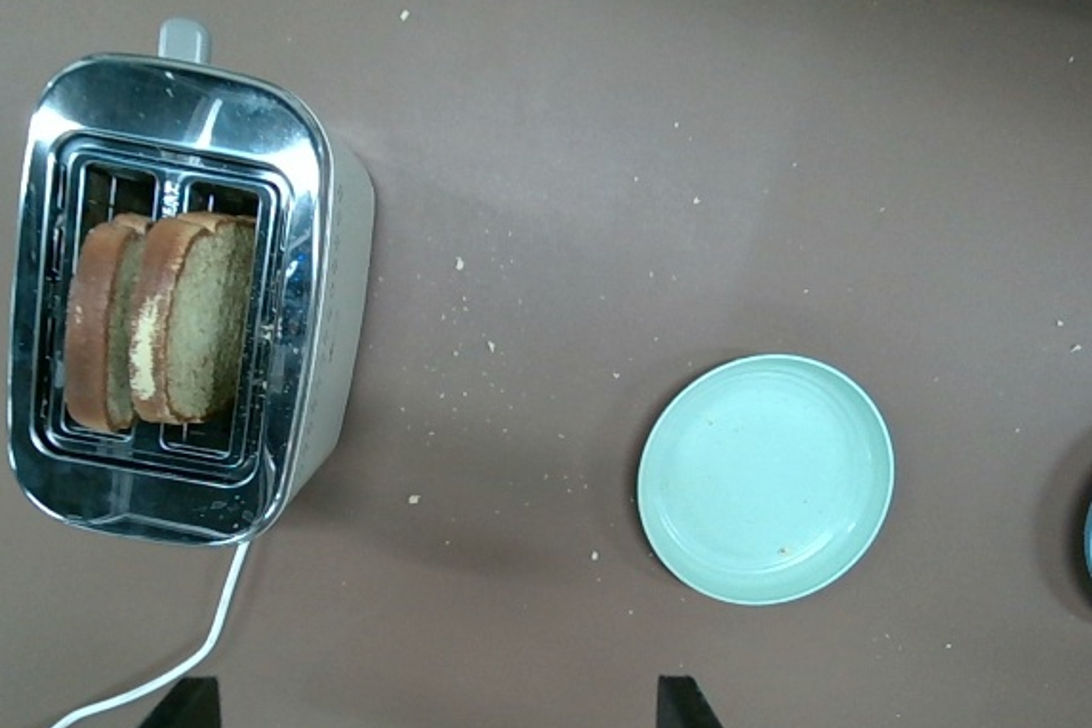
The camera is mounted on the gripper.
1. In a right-to-left scan of the image, is the toaster met after or before the midpoint?
after
2. In an upside-down mirrored copy of this picture, flipped only top to bottom, which half holds the toaster: left or right?
left
